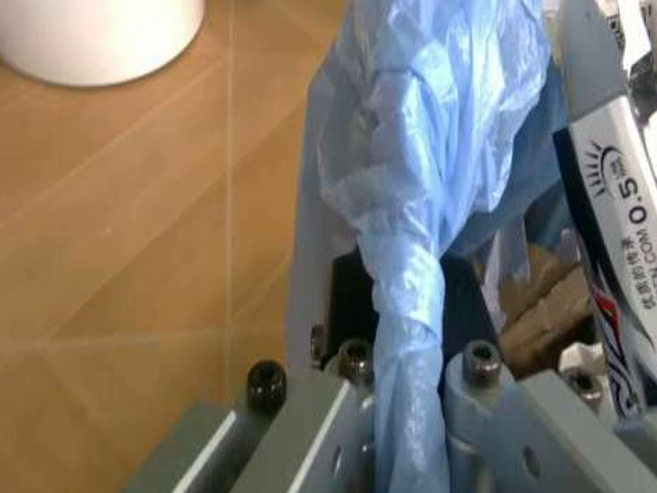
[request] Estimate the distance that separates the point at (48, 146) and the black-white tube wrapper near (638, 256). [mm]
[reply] Estimated: 714 millimeters.
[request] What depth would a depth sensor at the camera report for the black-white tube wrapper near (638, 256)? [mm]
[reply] The depth is 126 millimeters.
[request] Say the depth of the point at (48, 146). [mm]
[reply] About 647 millimeters from the camera.
